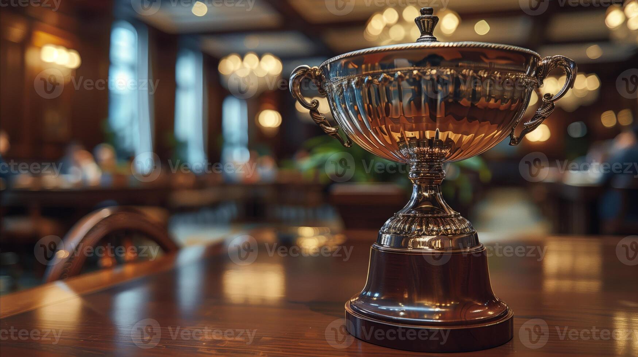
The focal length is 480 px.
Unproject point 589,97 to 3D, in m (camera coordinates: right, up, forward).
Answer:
(6.63, 1.98, 11.74)

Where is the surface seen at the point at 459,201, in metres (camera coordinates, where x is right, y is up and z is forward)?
(1.23, -0.20, 4.20)

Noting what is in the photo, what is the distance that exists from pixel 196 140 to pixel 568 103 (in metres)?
8.74

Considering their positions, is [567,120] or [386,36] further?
[567,120]

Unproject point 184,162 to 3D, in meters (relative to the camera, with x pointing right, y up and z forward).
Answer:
(-2.52, 0.30, 8.98)

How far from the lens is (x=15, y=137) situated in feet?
20.9

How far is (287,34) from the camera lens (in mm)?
9883

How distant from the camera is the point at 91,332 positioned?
1.64ft

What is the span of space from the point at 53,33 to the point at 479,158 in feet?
20.5

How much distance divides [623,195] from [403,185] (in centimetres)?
135

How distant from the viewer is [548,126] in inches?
527

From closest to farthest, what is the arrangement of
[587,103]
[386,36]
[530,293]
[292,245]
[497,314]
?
[497,314]
[530,293]
[292,245]
[386,36]
[587,103]

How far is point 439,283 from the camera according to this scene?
1.56 ft

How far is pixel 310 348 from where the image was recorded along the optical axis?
45cm

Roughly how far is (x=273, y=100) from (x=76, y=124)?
7.01 m

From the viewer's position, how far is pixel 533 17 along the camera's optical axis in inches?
321

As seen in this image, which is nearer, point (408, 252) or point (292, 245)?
point (408, 252)

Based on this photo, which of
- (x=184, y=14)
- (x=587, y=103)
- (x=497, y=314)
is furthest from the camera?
(x=587, y=103)

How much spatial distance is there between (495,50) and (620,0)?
8.46m

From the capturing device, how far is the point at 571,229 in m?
4.75

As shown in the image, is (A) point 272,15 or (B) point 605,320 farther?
(A) point 272,15

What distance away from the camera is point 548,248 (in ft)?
3.50

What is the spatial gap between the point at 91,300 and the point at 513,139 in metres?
0.57
